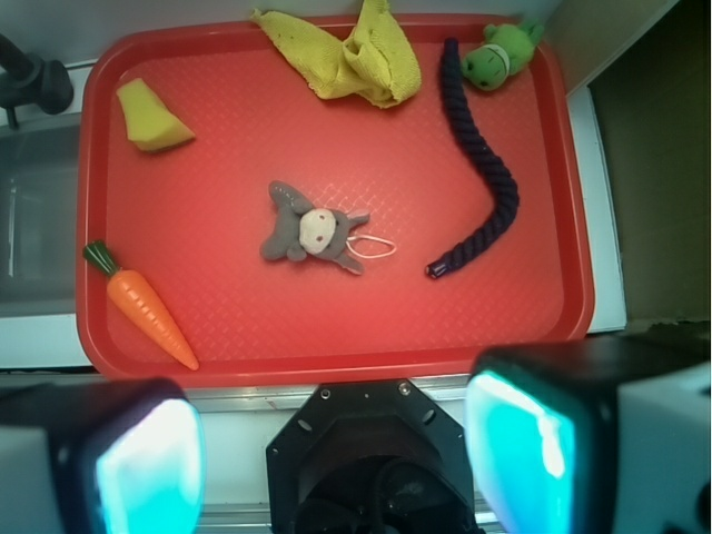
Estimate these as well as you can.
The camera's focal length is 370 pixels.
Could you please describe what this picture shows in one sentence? A robot's gripper is positioned by a red tray holding a gray plush animal, a toy carrot, a dark twisted rope, a yellow cloth, a yellow wedge-shaped piece and a green plush toy.
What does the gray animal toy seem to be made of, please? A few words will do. Soft plush fabric
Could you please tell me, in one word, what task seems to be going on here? Picking
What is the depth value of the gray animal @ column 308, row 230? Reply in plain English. Looks like 0.263 m.
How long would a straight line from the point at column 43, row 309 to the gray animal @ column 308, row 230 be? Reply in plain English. They're about 0.251 m apart.
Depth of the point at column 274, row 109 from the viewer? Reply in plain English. Close to 0.310 m.
